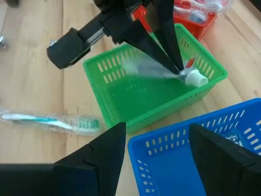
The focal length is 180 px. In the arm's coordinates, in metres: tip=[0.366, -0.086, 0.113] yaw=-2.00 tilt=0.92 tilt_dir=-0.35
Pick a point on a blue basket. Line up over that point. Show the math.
Blue basket: at (181, 158)
Going straight down, the gripper lands at: (163, 167)
Offset right in the picture ≈ 0.023 m
Offset up in the picture ≈ 0.010 m
Picture right, in the arm's axes = (cos(yaw), sin(yaw)) = (cos(-2.00), sin(-2.00)) = (-0.416, -0.909)
Picture up, in the arm's axes = (-sin(yaw), cos(yaw)) = (0.909, -0.416)
Move = offset right * picture right + offset up * picture up = 0.023 * (-0.416, -0.909) + 0.010 * (0.909, -0.416) = (0.000, -0.025) m
New position = tip + move = (0.366, -0.086) + (0.000, -0.025) = (0.366, -0.111) m
Length of the move = sqrt(0.000^2 + (-0.025)^2) = 0.025 m
Lined up to begin with (within 0.02 m)? 0.025 >= 0.02, so no
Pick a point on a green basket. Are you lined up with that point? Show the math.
Green basket: at (134, 93)
Going straight down, the gripper lands at: (163, 167)
Offset right in the picture ≈ -0.038 m
Offset up in the picture ≈ 0.107 m
Picture right, in the arm's axes = (cos(yaw), sin(yaw)) = (cos(-2.00), sin(-2.00)) = (-0.416, -0.909)
Picture up, in the arm's axes = (-sin(yaw), cos(yaw)) = (0.909, -0.416)
Move = offset right * picture right + offset up * picture up = -0.038 * (-0.416, -0.909) + 0.107 * (0.909, -0.416) = (0.113, -0.010) m
New position = tip + move = (0.366, -0.086) + (0.113, -0.010) = (0.479, -0.096) m
Length of the move = sqrt(0.113^2 + (-0.010)^2) = 0.113 m
Lined up (within 0.02 m)? 0.113 >= 0.02, so no
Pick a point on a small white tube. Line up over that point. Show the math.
Small white tube: at (159, 72)
Going straight down, the gripper lands at: (163, 167)
Offset right in the picture ≈ 0.000 m
Offset up in the picture ≈ 0.099 m
Picture right, in the arm's axes = (cos(yaw), sin(yaw)) = (cos(-2.00), sin(-2.00)) = (-0.416, -0.909)
Picture up, in the arm's axes = (-sin(yaw), cos(yaw)) = (0.909, -0.416)
Move = offset right * picture right + offset up * picture up = 0.000 * (-0.416, -0.909) + 0.099 * (0.909, -0.416) = (0.090, -0.041) m
New position = tip + move = (0.366, -0.086) + (0.090, -0.041) = (0.456, -0.127) m
Length of the move = sqrt(0.090^2 + (-0.041)^2) = 0.099 m
Lined up to begin with (within 0.02 m)? 0.099 >= 0.02, so no
